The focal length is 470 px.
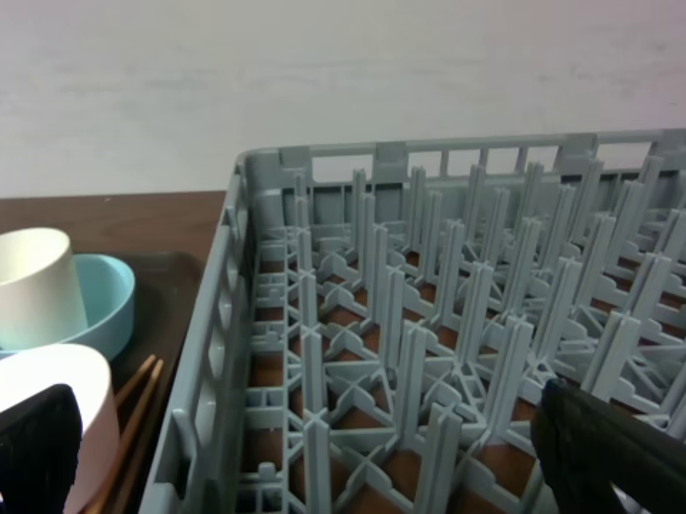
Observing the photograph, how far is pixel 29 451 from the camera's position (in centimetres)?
7.5

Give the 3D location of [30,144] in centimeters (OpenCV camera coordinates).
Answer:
(-39.5, -14.2, 54.8)

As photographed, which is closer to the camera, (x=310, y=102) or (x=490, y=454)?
(x=490, y=454)

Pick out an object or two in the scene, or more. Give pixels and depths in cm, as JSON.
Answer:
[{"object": "grey rack", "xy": [446, 329], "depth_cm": 35.4}]

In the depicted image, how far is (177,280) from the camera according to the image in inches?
16.33

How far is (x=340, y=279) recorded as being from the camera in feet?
1.34

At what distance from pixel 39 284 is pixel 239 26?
0.36 meters

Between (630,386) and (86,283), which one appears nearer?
(630,386)

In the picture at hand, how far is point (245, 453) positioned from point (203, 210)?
1.155 ft

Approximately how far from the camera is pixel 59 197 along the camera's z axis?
1.910 ft

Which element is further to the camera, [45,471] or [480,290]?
[480,290]

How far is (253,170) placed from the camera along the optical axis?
43.0cm

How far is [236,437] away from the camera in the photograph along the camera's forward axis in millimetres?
249

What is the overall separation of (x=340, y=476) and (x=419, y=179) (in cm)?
26.4

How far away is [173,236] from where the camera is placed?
1.625 feet

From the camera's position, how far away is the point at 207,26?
49.4cm

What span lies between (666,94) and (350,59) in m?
0.36

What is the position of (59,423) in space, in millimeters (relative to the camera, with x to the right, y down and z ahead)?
(-55, 32, 84)
